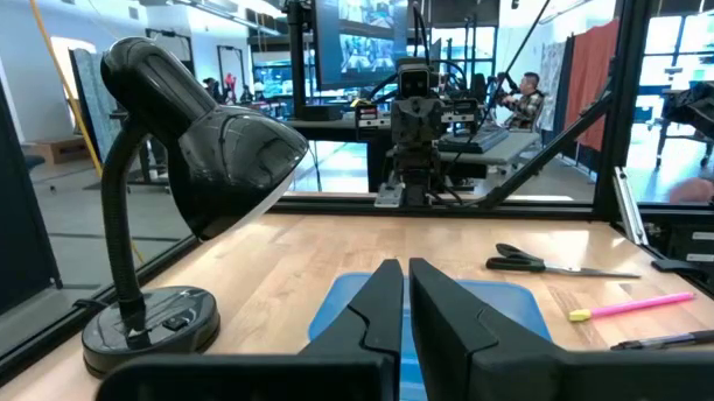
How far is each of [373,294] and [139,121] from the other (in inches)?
12.35

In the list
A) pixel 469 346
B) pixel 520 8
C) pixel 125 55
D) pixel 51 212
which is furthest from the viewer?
pixel 520 8

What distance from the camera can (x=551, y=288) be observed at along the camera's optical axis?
47.7 cm

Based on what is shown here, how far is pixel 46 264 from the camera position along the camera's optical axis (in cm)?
206.9

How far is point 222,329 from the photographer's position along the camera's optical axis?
1.394 feet

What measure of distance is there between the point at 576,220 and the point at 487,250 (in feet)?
0.79

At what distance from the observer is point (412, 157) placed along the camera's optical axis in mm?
741

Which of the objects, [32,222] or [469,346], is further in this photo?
[32,222]

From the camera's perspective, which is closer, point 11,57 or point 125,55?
point 125,55

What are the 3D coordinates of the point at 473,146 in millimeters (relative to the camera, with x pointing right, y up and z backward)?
(339, 158, -1096)

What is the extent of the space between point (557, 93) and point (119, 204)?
413.7cm

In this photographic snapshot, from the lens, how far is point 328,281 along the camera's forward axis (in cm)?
52.2

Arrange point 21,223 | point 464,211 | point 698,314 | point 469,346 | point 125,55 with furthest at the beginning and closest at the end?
point 21,223 > point 464,211 > point 698,314 > point 125,55 > point 469,346

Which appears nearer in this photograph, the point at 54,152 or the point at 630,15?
the point at 630,15

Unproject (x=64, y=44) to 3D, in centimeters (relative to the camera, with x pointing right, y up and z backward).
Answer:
(-322.6, 172.0, -421.5)

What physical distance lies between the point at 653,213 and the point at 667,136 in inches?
158.14

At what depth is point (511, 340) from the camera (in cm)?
6.0

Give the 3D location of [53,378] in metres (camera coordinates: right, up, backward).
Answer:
(-0.288, -0.169, -0.359)

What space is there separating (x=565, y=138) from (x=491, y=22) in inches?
160.63

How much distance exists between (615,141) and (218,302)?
0.70 m

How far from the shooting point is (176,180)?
0.32 metres

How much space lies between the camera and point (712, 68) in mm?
3523

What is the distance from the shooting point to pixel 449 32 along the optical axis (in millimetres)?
4242
